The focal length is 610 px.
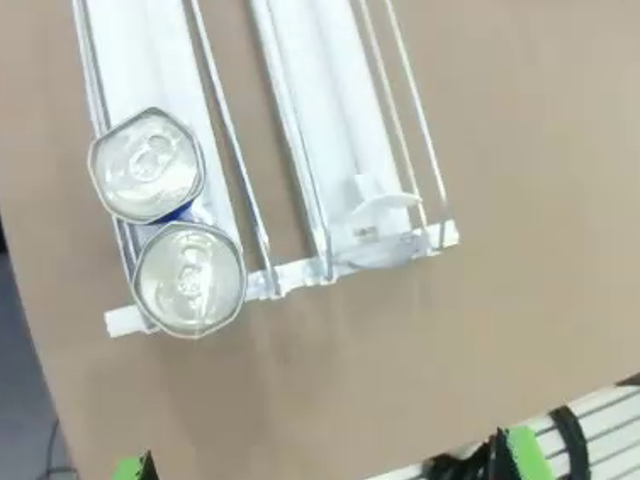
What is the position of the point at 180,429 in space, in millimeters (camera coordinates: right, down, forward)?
(-95, 129, 397)

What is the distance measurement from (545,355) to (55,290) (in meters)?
0.359

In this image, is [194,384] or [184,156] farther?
[194,384]

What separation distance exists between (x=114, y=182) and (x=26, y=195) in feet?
0.553

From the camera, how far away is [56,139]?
0.391 m

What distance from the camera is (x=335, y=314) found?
1.366ft

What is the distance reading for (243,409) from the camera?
0.405 metres

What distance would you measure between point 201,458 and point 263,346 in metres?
0.090

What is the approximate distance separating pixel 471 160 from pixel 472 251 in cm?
6.7

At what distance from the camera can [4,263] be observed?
48.35 inches

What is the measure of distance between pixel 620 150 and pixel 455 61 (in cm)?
15.5

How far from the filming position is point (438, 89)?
433 millimetres

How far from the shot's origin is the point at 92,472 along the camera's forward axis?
38.6 cm

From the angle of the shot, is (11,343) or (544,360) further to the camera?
(11,343)

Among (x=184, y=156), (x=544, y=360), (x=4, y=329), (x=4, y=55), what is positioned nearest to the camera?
(x=184, y=156)

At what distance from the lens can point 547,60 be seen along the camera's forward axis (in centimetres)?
44.8

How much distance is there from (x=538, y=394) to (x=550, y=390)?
11 millimetres

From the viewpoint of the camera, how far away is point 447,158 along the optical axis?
43.2cm

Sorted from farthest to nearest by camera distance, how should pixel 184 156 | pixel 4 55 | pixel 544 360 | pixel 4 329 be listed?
pixel 4 329, pixel 544 360, pixel 4 55, pixel 184 156

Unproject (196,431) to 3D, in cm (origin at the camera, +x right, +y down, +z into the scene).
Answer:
(-8.5, 13.0, 39.9)

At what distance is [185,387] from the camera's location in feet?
1.309

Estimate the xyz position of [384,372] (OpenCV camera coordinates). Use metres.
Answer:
(0.045, 0.092, 0.420)

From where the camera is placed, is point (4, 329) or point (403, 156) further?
point (4, 329)
